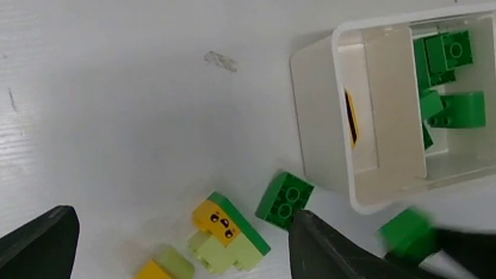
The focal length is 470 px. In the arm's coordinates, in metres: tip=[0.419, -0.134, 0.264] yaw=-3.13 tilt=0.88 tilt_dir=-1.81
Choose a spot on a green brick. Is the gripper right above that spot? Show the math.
Green brick: pixel (410, 236)
Spot straight below the gripper: (102, 173)
Offset right in the picture ≈ 0.197 m
Offset up in the picture ≈ -0.038 m
Picture right, in the arm's axes = (cos(yaw), sin(yaw)) = (cos(-3.13), sin(-3.13)) = (-1.000, -0.012)
Picture up, in the arm's axes = (-sin(yaw), cos(yaw)) = (0.012, -1.000)
Move = offset right × picture right + offset up × picture up = 0.197 × (-1.000, -0.012) + (-0.038) × (0.012, -1.000) = (-0.197, 0.036) m
Target = tip + move = (0.419, -0.134) + (-0.197, 0.036) = (0.222, -0.098) m
Length of the move = √((-0.197)² + 0.036²) = 0.200 m
Lined up (within 0.02 m)? 0.200 ≥ 0.02, so no
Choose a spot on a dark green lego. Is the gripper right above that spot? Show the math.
Dark green lego: pixel (287, 192)
Spot straight below the gripper: (102, 173)
Offset right in the picture ≈ 0.160 m
Offset up in the picture ≈ -0.018 m
Picture right, in the arm's axes = (cos(yaw), sin(yaw)) = (cos(-3.13), sin(-3.13)) = (-1.000, -0.012)
Picture up, in the arm's axes = (-sin(yaw), cos(yaw)) = (0.012, -1.000)
Move = offset right × picture right + offset up × picture up = 0.160 × (-1.000, -0.012) + (-0.018) × (0.012, -1.000) = (-0.160, 0.016) m
Target = tip + move = (0.419, -0.134) + (-0.160, 0.016) = (0.259, -0.118) m
Length of the move = √((-0.160)² + 0.016²) = 0.161 m
Lined up (within 0.02 m)? 0.161 ≥ 0.02, so no
